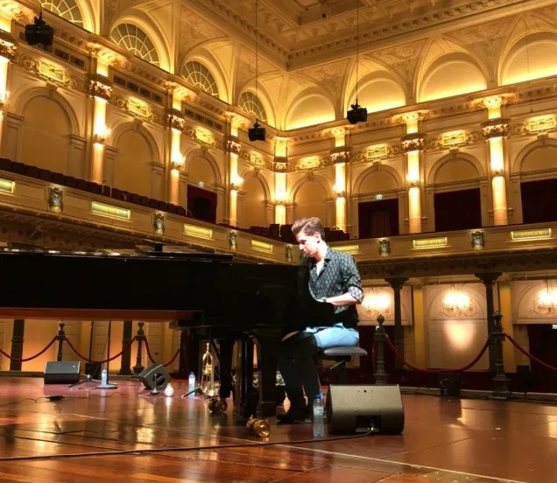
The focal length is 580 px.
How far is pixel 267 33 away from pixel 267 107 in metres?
3.26

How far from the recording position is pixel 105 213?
13148 millimetres

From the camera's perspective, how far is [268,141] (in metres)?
22.0

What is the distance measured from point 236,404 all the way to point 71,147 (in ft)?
40.7

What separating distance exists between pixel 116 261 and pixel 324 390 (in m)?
4.73

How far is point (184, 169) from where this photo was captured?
720 inches

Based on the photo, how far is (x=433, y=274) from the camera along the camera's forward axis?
1778 cm

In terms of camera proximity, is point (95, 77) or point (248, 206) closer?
point (95, 77)

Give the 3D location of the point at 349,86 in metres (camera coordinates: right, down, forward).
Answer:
(2.59, -5.65, 21.20)

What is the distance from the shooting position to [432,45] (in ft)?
63.6

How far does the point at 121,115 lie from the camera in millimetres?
16281

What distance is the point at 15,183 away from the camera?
11.4 meters

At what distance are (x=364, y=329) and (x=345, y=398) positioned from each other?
17.3 m

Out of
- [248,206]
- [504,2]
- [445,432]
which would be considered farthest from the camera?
[248,206]

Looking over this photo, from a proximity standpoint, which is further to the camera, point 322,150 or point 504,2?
point 322,150

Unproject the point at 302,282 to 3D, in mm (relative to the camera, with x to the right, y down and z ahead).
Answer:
(145, 245, 3512)

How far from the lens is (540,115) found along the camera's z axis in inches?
716

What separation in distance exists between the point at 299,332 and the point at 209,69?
1751 cm

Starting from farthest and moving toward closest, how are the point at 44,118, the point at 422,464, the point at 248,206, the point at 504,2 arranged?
the point at 248,206
the point at 504,2
the point at 44,118
the point at 422,464

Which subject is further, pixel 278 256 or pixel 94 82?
pixel 278 256

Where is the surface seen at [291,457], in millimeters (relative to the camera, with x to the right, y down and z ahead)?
(58, 992, 2684)

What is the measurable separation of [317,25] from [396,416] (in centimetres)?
1779

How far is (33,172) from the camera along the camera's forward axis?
475 inches
